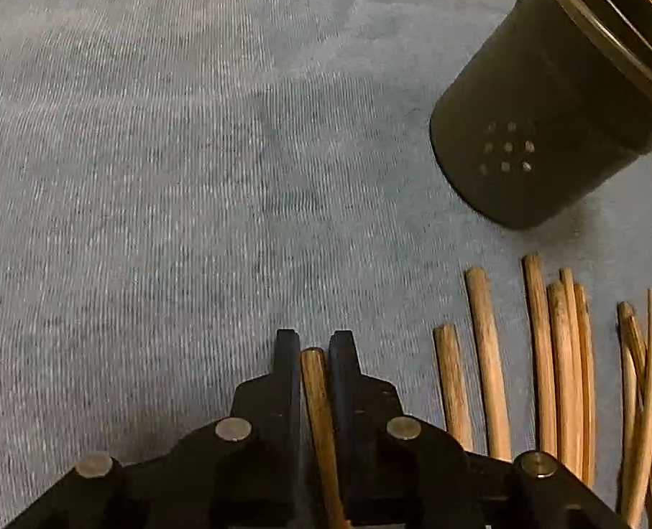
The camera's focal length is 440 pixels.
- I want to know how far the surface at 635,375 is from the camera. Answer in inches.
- 6.7 in
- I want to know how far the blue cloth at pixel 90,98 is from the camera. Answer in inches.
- 5.2 in
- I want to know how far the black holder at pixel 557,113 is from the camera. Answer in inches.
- 4.7 in
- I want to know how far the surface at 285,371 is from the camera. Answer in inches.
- 4.1 in
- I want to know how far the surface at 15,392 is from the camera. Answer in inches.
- 3.8 in
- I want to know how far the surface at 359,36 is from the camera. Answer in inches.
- 7.3 in
